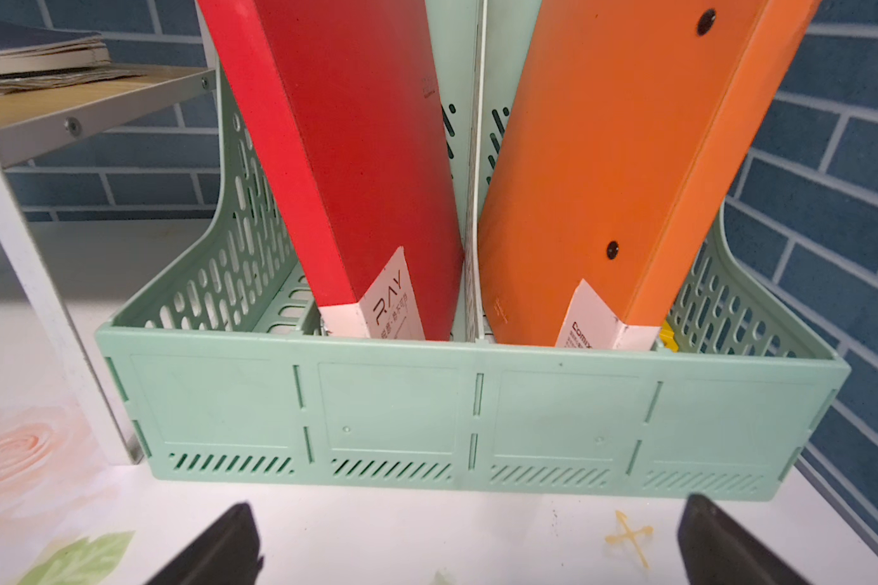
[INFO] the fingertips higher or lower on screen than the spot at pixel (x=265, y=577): Higher.
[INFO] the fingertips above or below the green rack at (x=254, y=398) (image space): Below.
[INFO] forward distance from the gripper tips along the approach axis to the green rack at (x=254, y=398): 9 cm.
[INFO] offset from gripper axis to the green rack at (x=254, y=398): 10 cm to the left, 5 cm down.
